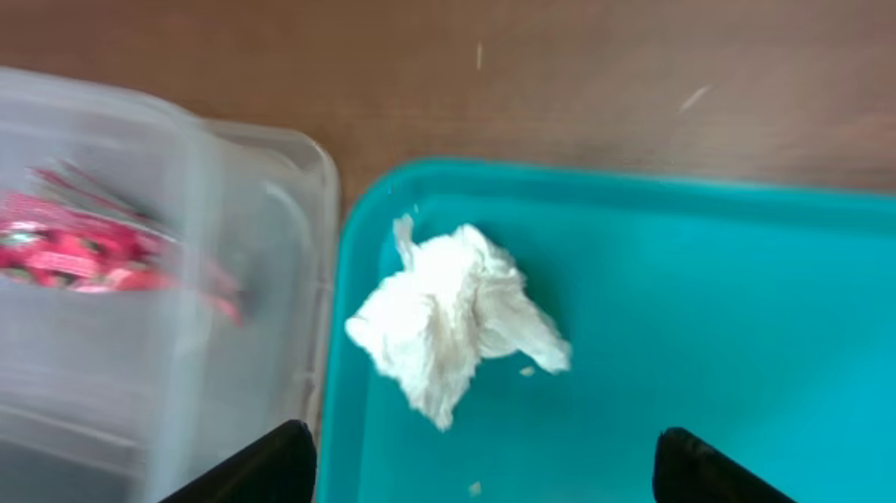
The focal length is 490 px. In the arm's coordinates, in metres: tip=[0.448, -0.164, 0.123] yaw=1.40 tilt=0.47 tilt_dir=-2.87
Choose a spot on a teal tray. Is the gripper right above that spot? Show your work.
Teal tray: pixel (755, 305)
Where the gripper would land: (538, 349)
Offset right in the picture ≈ 0.085 m
Offset up in the picture ≈ 0.019 m
Picture right, in the arm's axes = (cos(yaw), sin(yaw)) = (cos(1.40), sin(1.40)) = (0.170, 0.985)
Picture up, in the arm's axes = (-sin(yaw), cos(yaw)) = (-0.985, 0.170)
Move = offset right × picture right + offset up × picture up = 0.085 × (0.170, 0.985) + 0.019 × (-0.985, 0.170) = (-0.004, 0.087) m
Goal = tip + move = (0.448, -0.164) + (-0.004, 0.087) = (0.444, -0.077) m
Distance to move = √((-0.004)² + 0.087²) = 0.087 m
Lined up (within 0.02 m)? 0.087 ≥ 0.02, so no
